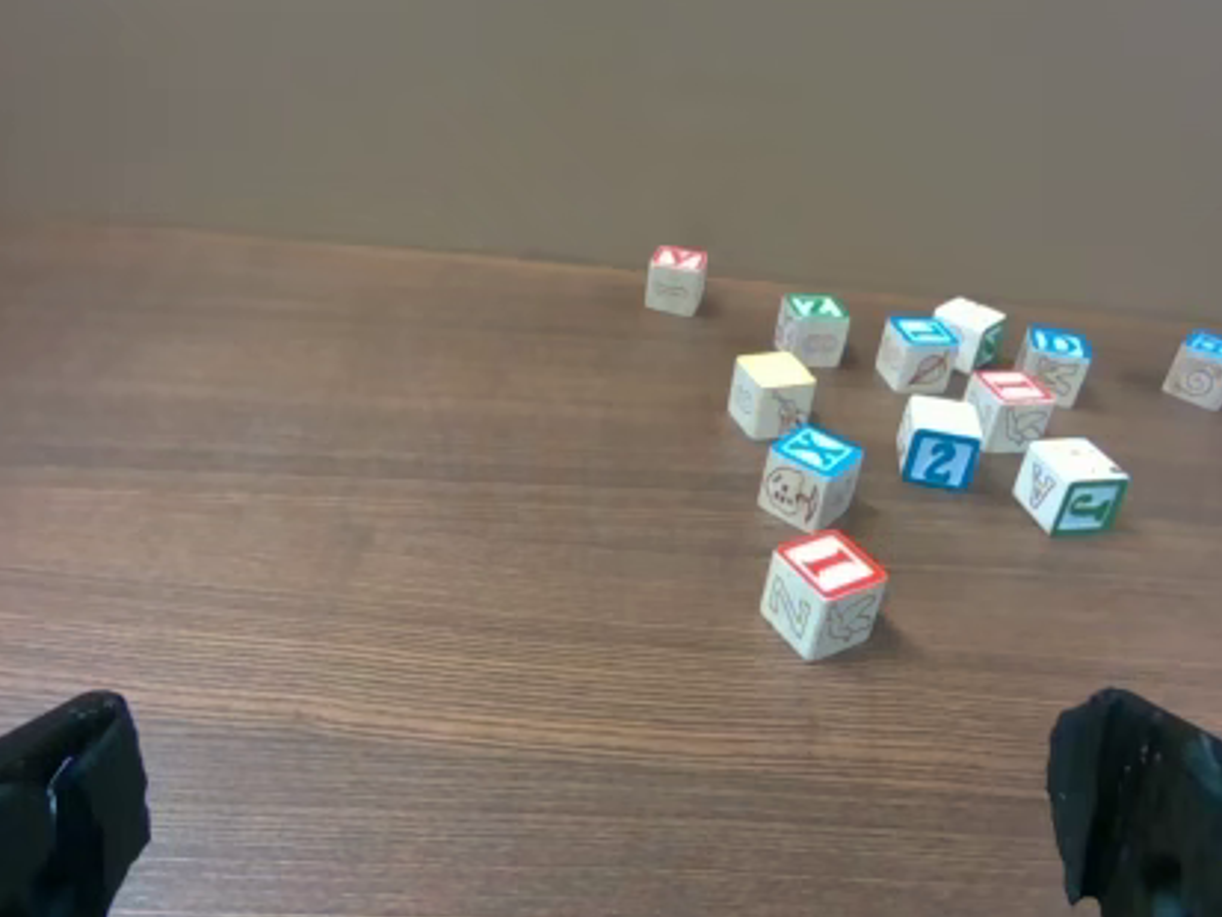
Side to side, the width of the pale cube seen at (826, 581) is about 4.6 centimetres.
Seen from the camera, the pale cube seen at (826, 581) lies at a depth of 33.0 centimetres.
